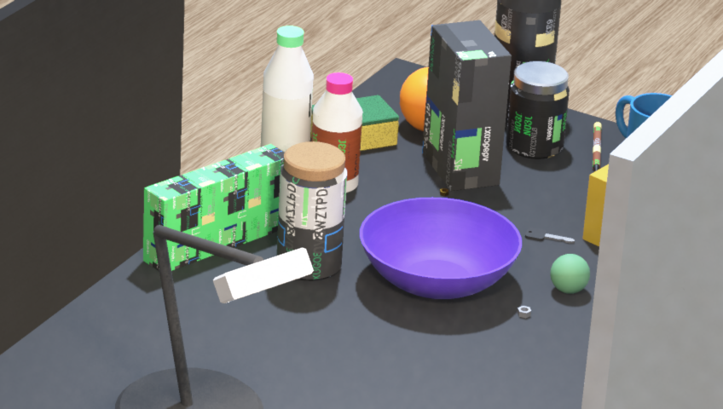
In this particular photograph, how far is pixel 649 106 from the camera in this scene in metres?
3.213

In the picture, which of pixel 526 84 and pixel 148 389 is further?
pixel 526 84

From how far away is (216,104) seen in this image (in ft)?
16.069

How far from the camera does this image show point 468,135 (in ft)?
10.194

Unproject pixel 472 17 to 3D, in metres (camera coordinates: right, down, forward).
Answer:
(0.215, -0.361, 5.276)

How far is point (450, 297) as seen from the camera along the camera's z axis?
2.900m

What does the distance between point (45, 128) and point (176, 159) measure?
35.2cm

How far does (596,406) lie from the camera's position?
2.236 m

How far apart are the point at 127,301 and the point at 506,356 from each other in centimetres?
40.6

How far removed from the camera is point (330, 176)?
288.4cm

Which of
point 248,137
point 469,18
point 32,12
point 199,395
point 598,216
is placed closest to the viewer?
point 199,395

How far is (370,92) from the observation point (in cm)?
334.5

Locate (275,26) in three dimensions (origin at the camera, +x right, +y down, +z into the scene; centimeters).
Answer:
(-16.3, -33.8, 519.2)

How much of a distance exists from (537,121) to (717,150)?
2.910 feet

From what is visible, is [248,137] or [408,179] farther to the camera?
[248,137]

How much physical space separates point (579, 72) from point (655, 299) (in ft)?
9.326

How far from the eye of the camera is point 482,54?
120.93 inches
